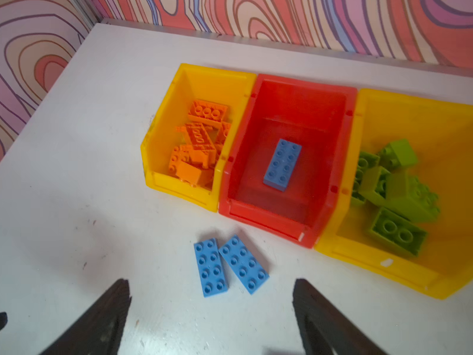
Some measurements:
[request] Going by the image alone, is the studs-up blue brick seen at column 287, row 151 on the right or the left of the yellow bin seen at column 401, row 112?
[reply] left
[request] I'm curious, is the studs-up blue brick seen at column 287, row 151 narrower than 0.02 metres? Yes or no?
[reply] No
